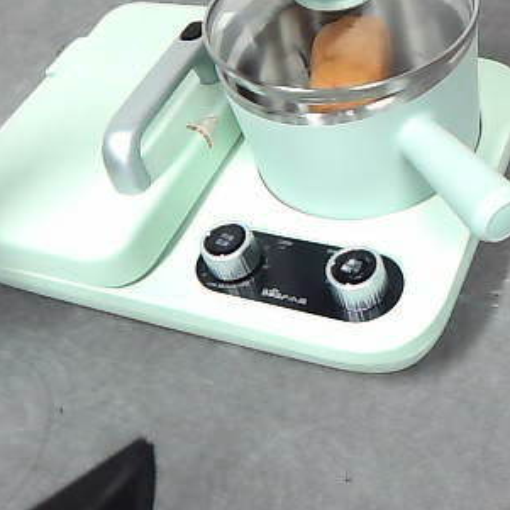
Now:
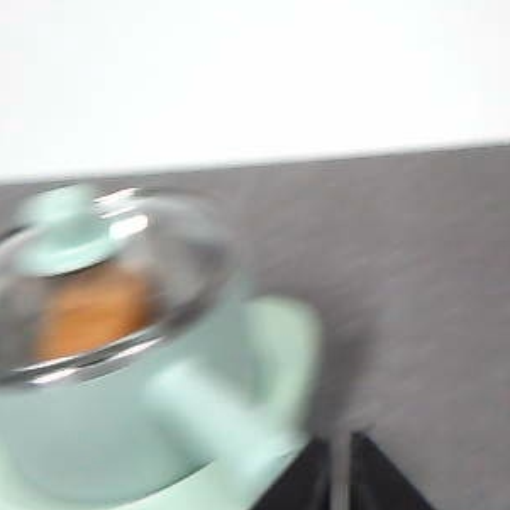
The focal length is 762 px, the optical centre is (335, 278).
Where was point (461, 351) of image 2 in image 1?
out of view
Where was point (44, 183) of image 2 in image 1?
out of view
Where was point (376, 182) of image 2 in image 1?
out of view
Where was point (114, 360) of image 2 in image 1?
[378, 102]
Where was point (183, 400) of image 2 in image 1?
[431, 143]
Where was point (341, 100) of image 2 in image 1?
out of view
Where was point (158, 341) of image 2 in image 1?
[415, 90]
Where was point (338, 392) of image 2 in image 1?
out of view
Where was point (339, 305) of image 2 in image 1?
out of view
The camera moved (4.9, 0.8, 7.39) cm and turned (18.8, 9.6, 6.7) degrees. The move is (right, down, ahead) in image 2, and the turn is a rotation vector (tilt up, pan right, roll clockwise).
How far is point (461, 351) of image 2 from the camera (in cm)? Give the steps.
Same point in image 1: out of view, so can't triangulate
Depth by eye ≈ 51.5 cm
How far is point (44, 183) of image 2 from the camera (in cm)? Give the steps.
Same point in image 1: out of view, so can't triangulate
Depth by eye ≈ 84.7 cm
